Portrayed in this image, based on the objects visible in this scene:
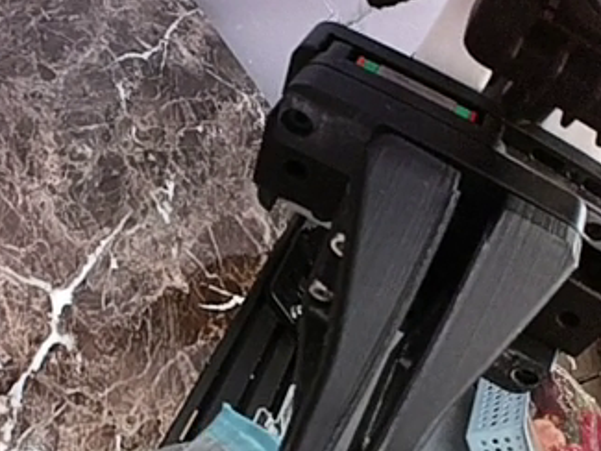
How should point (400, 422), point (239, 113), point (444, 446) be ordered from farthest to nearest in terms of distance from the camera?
point (444, 446) > point (239, 113) > point (400, 422)

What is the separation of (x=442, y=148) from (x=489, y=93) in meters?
0.027

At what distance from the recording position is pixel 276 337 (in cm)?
53.4

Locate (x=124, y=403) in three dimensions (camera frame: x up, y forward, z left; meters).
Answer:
(-0.110, 0.372, 0.108)

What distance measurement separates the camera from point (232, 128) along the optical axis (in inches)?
24.49

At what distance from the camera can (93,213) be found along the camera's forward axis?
418 mm

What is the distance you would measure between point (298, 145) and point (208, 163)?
0.425m

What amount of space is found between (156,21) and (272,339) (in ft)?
1.072

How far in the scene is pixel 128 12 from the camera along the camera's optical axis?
0.557m

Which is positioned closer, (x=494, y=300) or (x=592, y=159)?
(x=494, y=300)

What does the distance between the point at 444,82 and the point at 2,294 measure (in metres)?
0.284

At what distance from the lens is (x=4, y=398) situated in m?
0.304

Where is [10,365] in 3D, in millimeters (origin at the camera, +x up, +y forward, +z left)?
(-75, 316, 158)

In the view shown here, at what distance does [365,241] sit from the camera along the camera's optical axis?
124 millimetres

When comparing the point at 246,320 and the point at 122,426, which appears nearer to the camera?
the point at 122,426

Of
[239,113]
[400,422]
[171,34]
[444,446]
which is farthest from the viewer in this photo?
[444,446]

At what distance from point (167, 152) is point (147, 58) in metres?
0.101

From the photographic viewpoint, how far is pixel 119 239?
1.406 feet

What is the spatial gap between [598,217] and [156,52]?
50.1 cm

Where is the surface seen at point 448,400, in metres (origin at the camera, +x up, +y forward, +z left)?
(-0.032, 0.114, -0.028)

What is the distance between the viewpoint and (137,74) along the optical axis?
529 mm

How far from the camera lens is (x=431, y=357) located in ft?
0.381

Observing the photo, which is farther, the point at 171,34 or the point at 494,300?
the point at 171,34
